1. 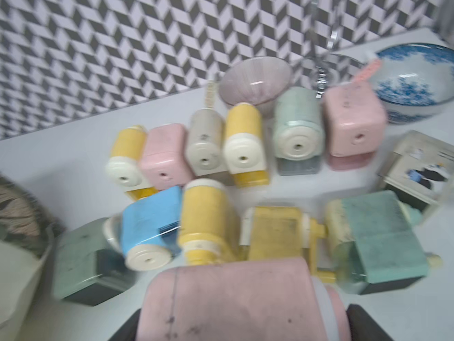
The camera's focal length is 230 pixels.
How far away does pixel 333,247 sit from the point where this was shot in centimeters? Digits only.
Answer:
21.5
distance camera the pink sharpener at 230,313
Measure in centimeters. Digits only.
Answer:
7.4
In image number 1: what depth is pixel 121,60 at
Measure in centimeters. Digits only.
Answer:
49.3
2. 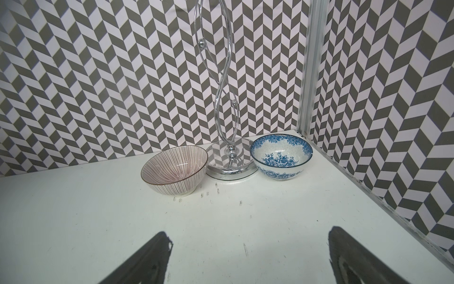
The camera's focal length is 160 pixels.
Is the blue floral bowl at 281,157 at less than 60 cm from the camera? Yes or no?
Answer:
Yes
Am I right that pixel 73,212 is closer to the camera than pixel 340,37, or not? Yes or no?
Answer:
Yes
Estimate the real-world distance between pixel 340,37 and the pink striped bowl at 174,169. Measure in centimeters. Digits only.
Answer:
48.9
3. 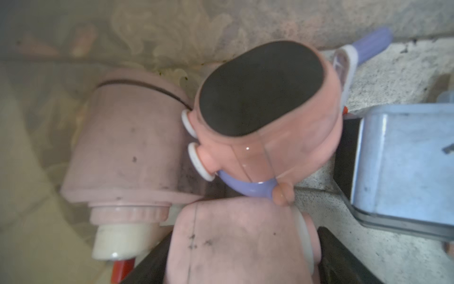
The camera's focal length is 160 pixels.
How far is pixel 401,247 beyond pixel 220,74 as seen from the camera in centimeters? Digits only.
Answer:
2.8
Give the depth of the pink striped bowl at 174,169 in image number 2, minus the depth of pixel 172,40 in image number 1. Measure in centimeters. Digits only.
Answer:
-9.9
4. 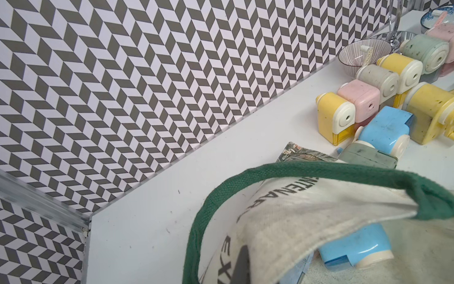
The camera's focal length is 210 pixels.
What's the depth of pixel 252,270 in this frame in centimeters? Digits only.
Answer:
7.4
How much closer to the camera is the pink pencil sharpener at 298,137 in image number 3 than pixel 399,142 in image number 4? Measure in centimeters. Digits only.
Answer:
27.8
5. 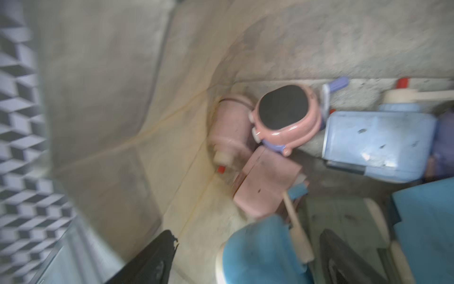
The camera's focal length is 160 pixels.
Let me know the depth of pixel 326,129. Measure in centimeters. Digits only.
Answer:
17.4
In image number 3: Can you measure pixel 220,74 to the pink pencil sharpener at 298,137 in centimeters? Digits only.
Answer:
4.7
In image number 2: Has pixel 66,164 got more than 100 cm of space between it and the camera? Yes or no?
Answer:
No
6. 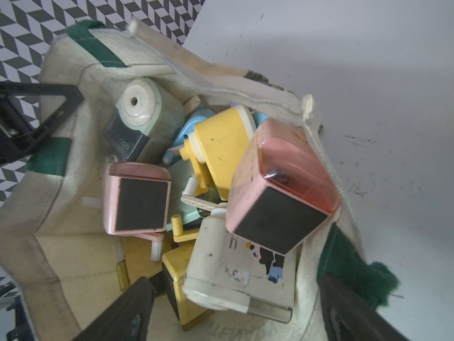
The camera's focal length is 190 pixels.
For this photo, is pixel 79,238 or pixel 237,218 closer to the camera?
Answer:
pixel 237,218
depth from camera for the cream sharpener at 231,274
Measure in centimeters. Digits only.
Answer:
13.7
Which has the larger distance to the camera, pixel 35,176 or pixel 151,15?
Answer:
pixel 151,15
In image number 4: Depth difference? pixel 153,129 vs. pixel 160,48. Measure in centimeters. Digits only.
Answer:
8.8
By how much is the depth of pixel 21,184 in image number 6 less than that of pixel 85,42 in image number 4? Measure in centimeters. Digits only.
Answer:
25.4
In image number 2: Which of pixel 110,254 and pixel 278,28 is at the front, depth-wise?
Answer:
pixel 110,254
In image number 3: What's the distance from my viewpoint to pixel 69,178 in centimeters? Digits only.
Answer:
6.8
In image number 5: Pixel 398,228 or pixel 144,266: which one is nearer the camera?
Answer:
pixel 144,266
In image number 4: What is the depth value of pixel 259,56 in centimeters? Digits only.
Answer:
59.1
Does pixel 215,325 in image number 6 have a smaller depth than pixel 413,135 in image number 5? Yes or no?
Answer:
No
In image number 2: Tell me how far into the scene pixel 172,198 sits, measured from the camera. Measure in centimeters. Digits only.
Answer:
32.0
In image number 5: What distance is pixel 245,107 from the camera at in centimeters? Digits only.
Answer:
20.8
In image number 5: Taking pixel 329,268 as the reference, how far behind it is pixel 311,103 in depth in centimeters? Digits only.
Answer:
8.5
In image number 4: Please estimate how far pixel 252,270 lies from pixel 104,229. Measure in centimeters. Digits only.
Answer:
55.6
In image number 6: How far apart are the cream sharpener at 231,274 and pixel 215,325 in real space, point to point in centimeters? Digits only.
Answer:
8.2
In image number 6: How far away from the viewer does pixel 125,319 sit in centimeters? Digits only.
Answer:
6.7
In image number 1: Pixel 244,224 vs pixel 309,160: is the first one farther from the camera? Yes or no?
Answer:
No
